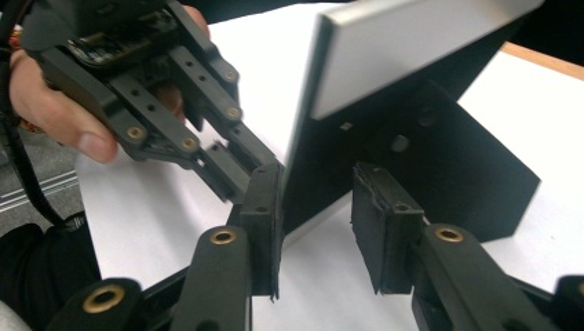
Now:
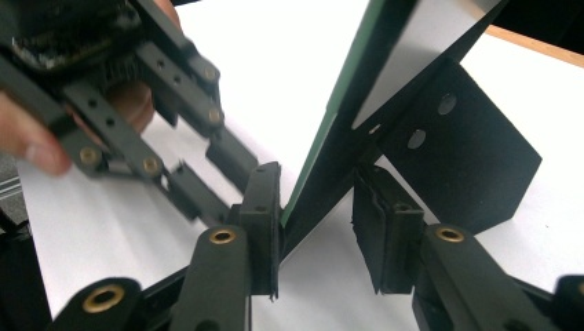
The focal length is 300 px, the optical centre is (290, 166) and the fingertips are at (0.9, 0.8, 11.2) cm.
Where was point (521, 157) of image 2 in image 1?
[515, 175]
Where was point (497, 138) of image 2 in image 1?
[486, 153]
